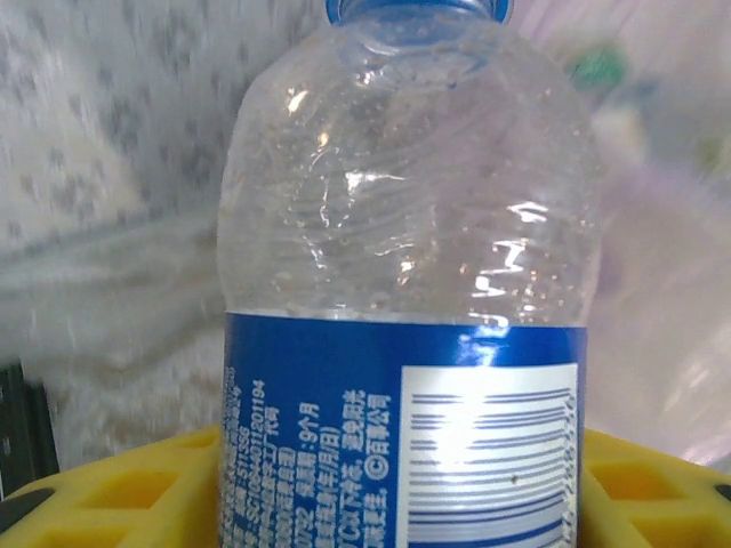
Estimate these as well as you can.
| range to the point at (9, 421) | 29cm |
| camera distance difference the point at (112, 208) vs the point at (35, 341) | 8cm |
| 3D distance between the point at (24, 49) and the point at (202, 416) | 30cm |
| the point at (190, 419) z-depth | 35cm |
| foreground pick, the point at (339, 528) vs the point at (202, 416) | the point at (339, 528) |
| camera-to-point at (24, 49) distance | 31cm |
